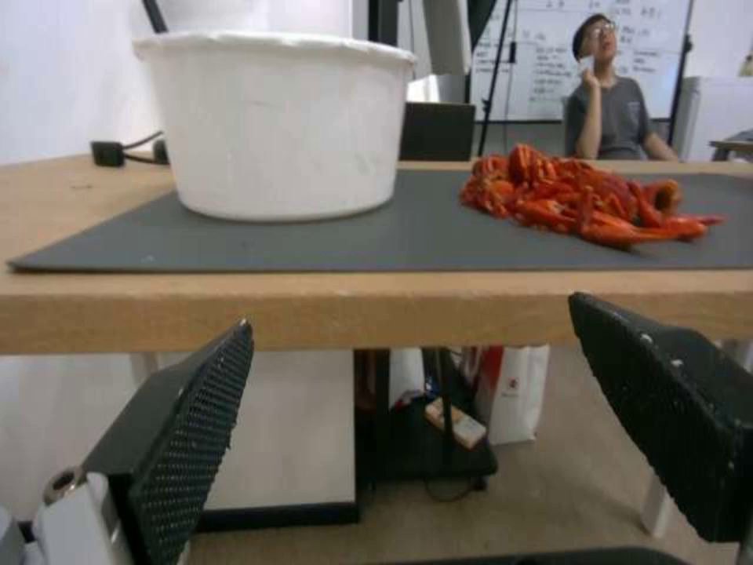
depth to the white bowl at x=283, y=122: 24 centimetres
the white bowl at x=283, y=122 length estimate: 17 centimetres
